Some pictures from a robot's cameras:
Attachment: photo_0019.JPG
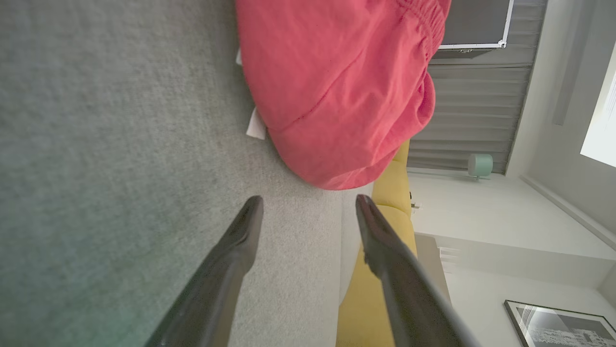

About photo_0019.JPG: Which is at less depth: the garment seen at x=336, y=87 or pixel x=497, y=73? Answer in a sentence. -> Of the garment seen at x=336, y=87 and pixel x=497, y=73, the camera is closer to the garment seen at x=336, y=87.
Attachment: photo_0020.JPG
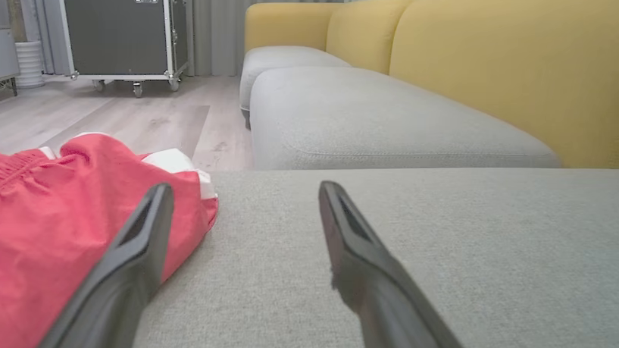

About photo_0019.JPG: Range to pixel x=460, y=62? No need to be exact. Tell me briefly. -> From the lens, pixel x=460, y=62 is about 10 feet away.
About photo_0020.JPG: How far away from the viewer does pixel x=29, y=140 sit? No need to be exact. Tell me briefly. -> In camera coordinates, pixel x=29, y=140 has a depth of 5 feet.
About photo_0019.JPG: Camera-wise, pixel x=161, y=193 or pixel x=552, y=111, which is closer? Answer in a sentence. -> Looking at pixel x=161, y=193 and pixel x=552, y=111, what sits nearer the lens is pixel x=161, y=193.
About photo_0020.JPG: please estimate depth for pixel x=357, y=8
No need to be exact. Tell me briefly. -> Pixel x=357, y=8 is at a depth of 7 feet.
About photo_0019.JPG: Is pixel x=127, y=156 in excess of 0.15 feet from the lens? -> yep
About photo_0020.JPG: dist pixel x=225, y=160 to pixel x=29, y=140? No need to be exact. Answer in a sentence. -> The segment joining pixel x=225, y=160 and pixel x=29, y=140 has a length of 3 feet.
